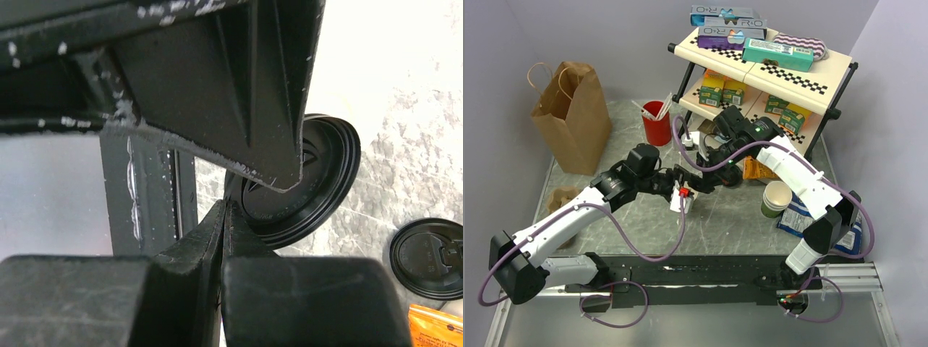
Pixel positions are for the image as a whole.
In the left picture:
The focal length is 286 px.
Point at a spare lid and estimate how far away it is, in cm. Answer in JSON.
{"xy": [431, 257], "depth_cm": 31.9}
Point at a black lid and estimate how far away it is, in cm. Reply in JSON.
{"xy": [319, 180], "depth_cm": 18.3}
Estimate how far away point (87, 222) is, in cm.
46.4
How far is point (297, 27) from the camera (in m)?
0.085
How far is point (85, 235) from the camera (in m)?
0.469
